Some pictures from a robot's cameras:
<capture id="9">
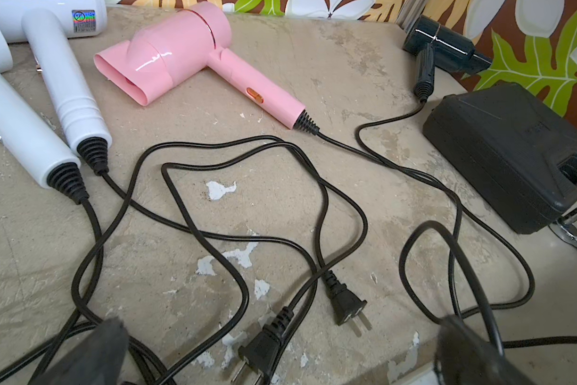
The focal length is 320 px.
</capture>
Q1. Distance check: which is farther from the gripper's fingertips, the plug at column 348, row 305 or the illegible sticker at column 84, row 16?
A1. the illegible sticker

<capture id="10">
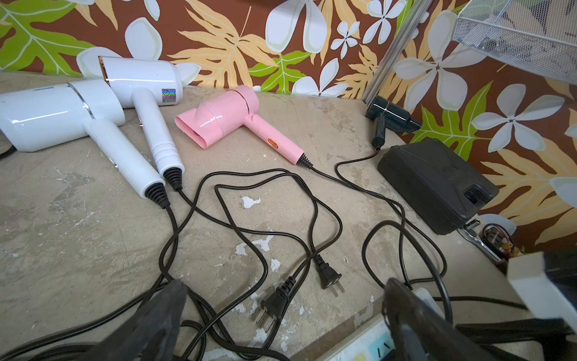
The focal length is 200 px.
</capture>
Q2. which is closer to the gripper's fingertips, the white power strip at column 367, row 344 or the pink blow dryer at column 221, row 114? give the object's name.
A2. the white power strip

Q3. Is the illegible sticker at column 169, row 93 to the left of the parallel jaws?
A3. yes

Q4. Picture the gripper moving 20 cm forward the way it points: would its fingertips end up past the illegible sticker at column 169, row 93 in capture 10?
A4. no

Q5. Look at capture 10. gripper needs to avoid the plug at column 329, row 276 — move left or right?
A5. left

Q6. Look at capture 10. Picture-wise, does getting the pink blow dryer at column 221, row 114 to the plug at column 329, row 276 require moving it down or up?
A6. down

